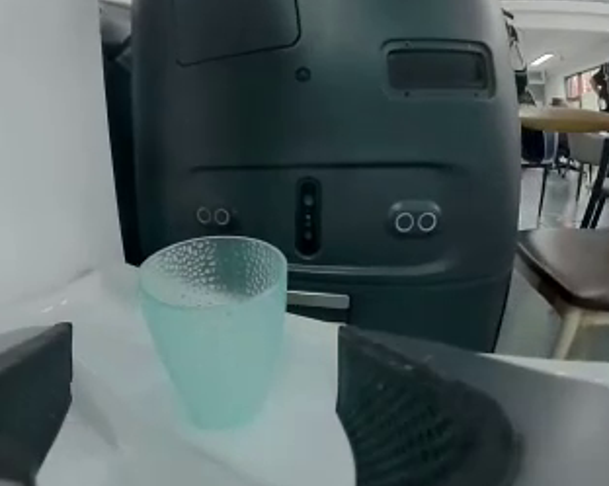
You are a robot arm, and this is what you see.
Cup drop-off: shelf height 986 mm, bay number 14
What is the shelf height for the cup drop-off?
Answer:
986 mm
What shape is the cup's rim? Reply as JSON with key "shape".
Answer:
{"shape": "round"}
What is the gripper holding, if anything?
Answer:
The gripper isn't holding anything; its jaws are open.
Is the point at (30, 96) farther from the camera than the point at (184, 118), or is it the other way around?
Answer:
The point at (184, 118).
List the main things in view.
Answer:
cup, dark machine, gripper jaws, chair, table
